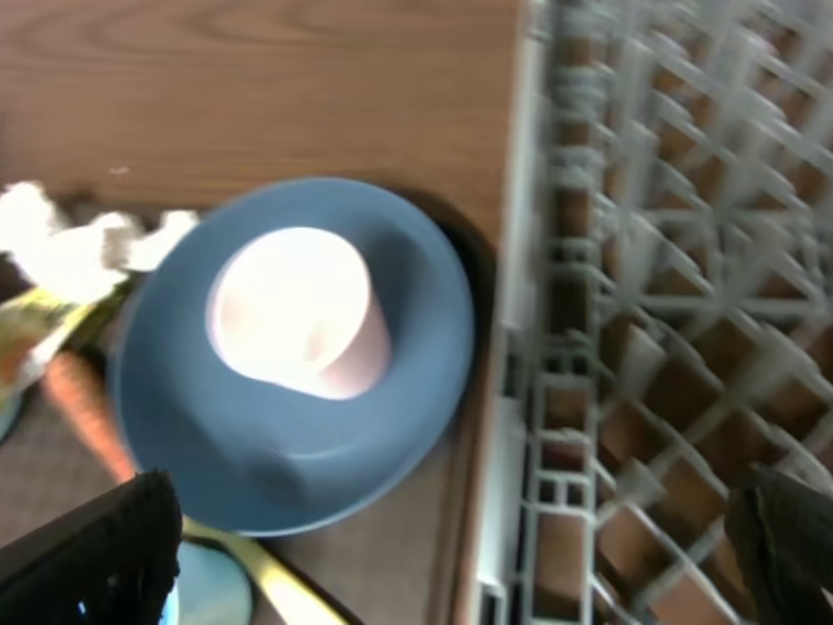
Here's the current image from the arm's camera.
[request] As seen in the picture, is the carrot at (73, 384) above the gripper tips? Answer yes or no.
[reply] Yes.
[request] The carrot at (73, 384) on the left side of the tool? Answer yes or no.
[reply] Yes
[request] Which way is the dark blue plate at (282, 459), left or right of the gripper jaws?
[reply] From what I can see, left.
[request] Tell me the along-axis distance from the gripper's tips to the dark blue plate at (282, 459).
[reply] 18.6 centimetres along the approach axis.
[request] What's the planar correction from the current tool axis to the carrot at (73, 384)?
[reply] The alignment correction needed for the carrot at (73, 384) in the tool frame is 22.6 centimetres to the left and 11.0 centimetres down.
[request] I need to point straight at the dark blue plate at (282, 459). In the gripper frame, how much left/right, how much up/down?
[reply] It's 9.4 centimetres to the left and 14.1 centimetres down in the gripper's frame.
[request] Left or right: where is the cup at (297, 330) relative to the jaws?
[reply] The cup at (297, 330)? left.
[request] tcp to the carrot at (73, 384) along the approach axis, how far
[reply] That'd be 21.6 centimetres.
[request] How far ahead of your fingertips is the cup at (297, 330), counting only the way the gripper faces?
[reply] The cup at (297, 330) is 15.8 centimetres ahead.
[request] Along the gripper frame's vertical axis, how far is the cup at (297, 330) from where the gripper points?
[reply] In gripper coordinates, the vertical correction needed to align with the cup at (297, 330) is 4.4 centimetres down.
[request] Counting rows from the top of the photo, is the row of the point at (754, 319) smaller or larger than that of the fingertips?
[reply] The row number is smaller for the point at (754, 319).
